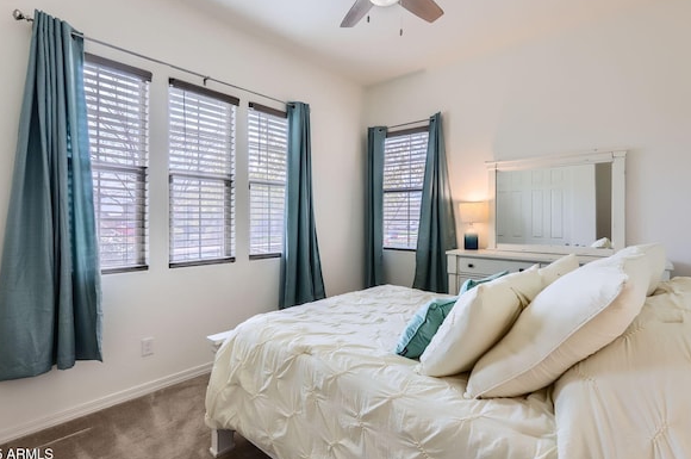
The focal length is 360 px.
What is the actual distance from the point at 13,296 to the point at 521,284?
246 centimetres

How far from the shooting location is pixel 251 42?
10.3ft

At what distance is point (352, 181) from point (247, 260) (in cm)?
159

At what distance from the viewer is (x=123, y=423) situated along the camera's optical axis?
2150 millimetres

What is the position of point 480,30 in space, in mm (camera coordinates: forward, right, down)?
(2981, 1142, -1676)

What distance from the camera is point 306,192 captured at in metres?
3.45

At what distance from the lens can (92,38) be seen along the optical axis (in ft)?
7.33

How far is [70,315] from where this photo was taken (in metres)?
2.07

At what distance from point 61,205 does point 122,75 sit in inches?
37.9

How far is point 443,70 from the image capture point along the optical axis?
3673 millimetres

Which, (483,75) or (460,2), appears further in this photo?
(483,75)

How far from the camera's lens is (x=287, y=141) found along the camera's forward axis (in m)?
3.42

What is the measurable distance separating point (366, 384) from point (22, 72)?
8.03 ft

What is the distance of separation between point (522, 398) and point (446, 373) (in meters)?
0.24

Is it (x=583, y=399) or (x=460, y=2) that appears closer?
(x=583, y=399)

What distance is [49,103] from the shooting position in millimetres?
2000

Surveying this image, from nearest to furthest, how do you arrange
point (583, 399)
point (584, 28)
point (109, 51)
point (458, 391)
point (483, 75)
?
point (583, 399)
point (458, 391)
point (109, 51)
point (584, 28)
point (483, 75)

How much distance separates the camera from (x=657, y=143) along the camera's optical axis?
2638mm

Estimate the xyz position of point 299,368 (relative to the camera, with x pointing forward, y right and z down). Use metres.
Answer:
(1.46, -0.18, 0.56)

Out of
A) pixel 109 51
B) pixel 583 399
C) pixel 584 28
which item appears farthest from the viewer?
pixel 584 28

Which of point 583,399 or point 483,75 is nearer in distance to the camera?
point 583,399

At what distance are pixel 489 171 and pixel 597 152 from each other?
0.87m

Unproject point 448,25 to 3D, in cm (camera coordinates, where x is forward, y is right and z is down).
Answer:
(290, 85, -167)
